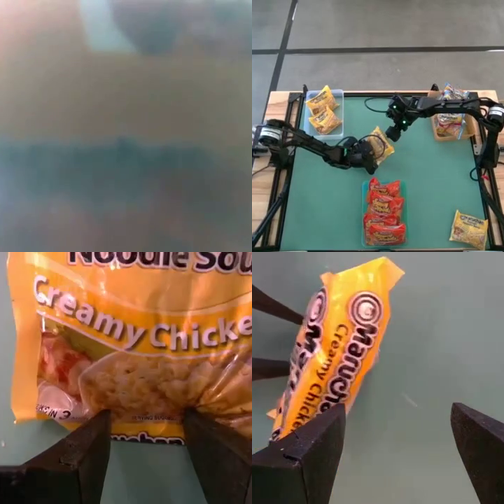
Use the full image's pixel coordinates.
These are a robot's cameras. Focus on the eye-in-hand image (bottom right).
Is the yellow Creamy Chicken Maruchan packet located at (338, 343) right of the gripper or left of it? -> Left
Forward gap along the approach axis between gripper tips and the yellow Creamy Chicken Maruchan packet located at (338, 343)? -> ~1.4 cm
